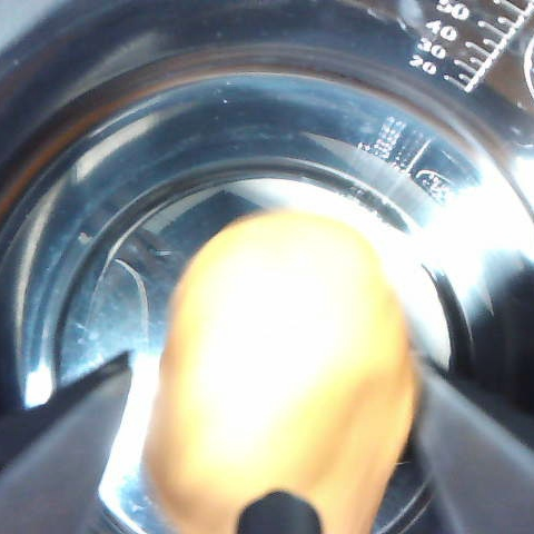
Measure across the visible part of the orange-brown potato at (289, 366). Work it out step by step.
Physical size: about 5.7 cm
Edges: (269, 493), (313, 215)
Apparent size = sqrt((313 - 269)^2 + (493 - 215)^2) = 281 px
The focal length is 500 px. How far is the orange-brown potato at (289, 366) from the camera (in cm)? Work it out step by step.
Distance from the camera = focal length * physical size / apparent size = 500 * 5.7 / 281 = 10.1 cm
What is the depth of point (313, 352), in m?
0.10
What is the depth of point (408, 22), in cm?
11.7
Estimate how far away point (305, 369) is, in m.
0.10
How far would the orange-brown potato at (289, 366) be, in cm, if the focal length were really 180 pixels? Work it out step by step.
Distance from the camera = focal length * physical size / apparent size = 180 * 5.7 / 281 = 3.7 cm
